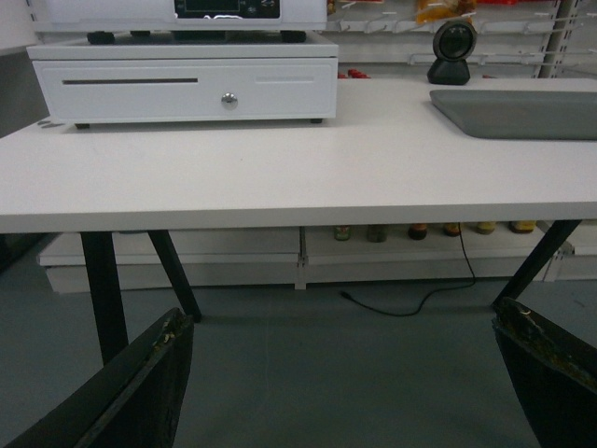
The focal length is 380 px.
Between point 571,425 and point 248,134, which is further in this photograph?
point 248,134

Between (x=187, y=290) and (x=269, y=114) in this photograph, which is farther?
(x=187, y=290)

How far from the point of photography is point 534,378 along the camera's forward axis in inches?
3.39

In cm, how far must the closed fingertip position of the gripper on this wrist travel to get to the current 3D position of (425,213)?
29.1

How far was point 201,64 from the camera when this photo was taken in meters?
0.504

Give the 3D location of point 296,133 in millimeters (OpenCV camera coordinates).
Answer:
(-14, -143, 551)

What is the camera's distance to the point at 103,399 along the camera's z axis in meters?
0.068

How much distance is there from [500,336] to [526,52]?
5.492 feet

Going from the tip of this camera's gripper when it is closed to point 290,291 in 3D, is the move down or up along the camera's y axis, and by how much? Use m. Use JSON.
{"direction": "down", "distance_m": 0.204}

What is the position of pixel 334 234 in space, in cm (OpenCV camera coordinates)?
(10.7, 1.4, 140.7)

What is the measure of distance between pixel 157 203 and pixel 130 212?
26 mm

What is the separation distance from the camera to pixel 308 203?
36.7 cm

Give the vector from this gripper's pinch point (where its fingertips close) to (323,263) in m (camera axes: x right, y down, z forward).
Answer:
(0.054, 0.094, 1.237)

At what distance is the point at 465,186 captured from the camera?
1.321 ft

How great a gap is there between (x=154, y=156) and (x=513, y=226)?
1.381 meters

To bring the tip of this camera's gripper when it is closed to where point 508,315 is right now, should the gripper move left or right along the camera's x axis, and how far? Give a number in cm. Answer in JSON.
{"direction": "right", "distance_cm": 4.3}

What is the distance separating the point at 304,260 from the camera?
52.51 inches

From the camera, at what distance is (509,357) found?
0.095m

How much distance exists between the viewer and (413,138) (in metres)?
0.544

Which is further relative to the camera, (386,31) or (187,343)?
(386,31)

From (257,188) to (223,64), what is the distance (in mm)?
219

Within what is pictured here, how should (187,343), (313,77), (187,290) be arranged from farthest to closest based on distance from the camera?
(187,290)
(313,77)
(187,343)

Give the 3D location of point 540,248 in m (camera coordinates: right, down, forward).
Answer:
(0.677, 0.052, 1.077)

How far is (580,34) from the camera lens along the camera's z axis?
1.379m

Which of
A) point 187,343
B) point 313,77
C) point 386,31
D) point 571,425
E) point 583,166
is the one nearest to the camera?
point 571,425

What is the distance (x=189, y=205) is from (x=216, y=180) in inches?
2.41

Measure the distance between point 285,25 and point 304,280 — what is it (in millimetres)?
995
